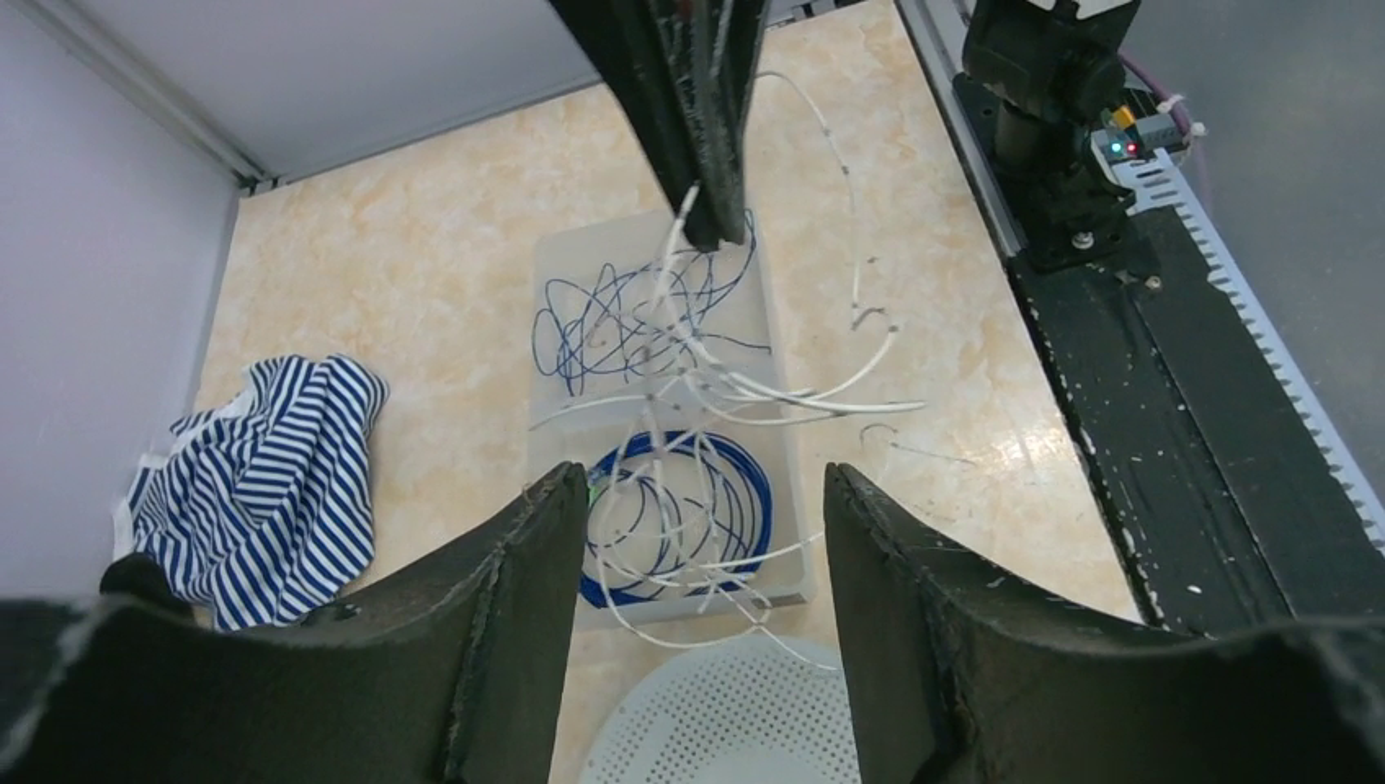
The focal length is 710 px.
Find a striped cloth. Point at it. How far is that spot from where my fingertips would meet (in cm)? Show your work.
Where the fingertips would meet: pixel (703, 484), depth ≈ 14.9 cm
Striped cloth: pixel (242, 510), depth ≈ 54.0 cm
Ahead = object depth - fingertip depth = 54.0 - 14.9 = 39.1 cm
Right of the fingertips ≈ -35.6 cm
Down from the fingertips ≈ 7.2 cm
Straight-line distance = sqrt(ahead^2 + right^2 + down^2) = sqrt(39.1^2 + (-35.6)^2 + 7.2^2) = 53.4 cm
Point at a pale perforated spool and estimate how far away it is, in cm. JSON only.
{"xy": [737, 714], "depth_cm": 36.0}
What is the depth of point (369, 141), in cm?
81.0
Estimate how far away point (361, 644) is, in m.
0.054
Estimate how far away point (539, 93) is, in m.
0.726
